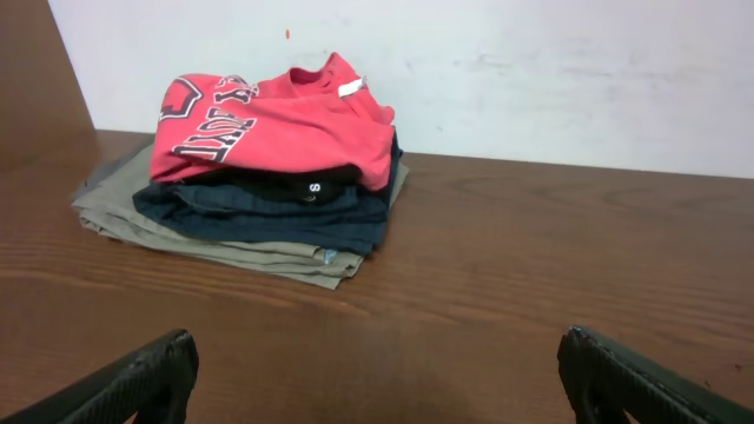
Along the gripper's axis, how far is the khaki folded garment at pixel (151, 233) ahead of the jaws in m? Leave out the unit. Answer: 0.250
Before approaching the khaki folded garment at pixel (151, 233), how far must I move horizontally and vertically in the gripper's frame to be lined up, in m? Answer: left by 0.221, down by 0.108
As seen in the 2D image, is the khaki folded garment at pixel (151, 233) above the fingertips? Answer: yes
